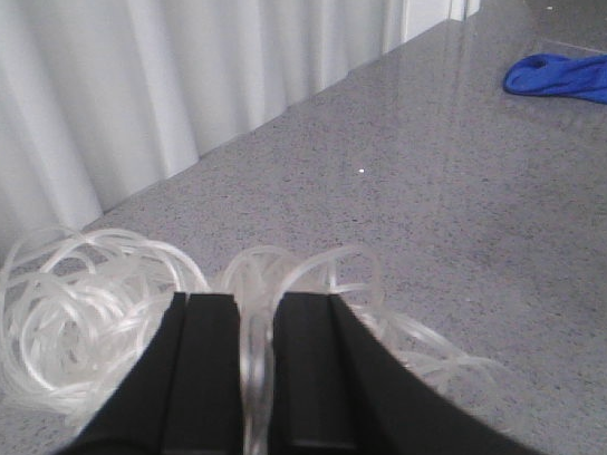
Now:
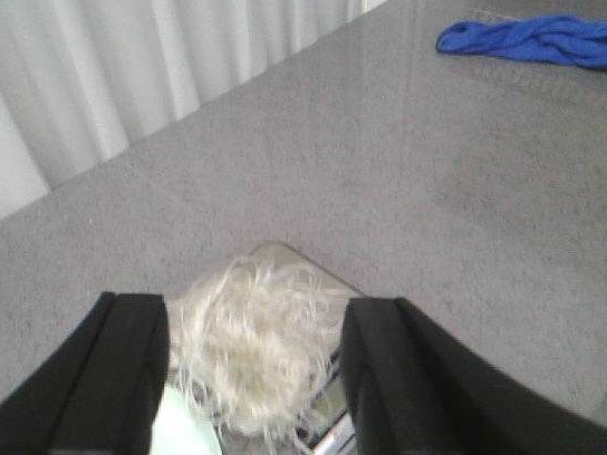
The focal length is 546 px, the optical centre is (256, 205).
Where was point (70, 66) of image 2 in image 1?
[14, 110]
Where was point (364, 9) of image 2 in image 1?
[404, 37]
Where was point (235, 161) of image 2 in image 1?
[243, 240]
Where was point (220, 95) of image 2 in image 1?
[224, 144]
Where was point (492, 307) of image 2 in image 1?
out of view
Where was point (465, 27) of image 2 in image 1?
[542, 61]
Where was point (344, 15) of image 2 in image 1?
[380, 44]
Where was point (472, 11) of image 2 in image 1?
[536, 42]
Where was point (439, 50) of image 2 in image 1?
[507, 91]
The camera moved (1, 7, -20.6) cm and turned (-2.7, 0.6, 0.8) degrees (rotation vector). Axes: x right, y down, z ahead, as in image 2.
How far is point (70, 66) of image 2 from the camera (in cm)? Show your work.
Same point in image 1: (14, 110)
Lens distortion: small
With the camera's turn undone = (14, 110) rotated by (2.7, -0.6, -0.8) degrees = (3, 86)
Shift in x = 3 − 70 = -67 px
Pixels from centre = 3 − 256 = -253 px
Depth = (focal length × move right − pixels from centre × move ahead) / shift = (546 × 1 − (-253) × (-20.6)) / (-67) = (546 − 5211.8) / (-67) = -4665.8 / (-67) = 69.6 cm
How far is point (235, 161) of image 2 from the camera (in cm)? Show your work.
Same point in image 1: (243, 240)
Lens distortion: small
With the camera's turn undone = (243, 240) rotated by (2.7, -0.6, -0.8) degrees = (238, 214)
Shift in y = 214 − 161 = 53 px
Pixels from centre = 214 − 205 = 9 px
Depth = (focal length × move down − pixels from centre × move ahead) / shift = (546 × 7 − 9 × (-20.6)) / 53 = (3822 − (-185.4)) / 53 = 4007.4 / 53 = 75.6 cm
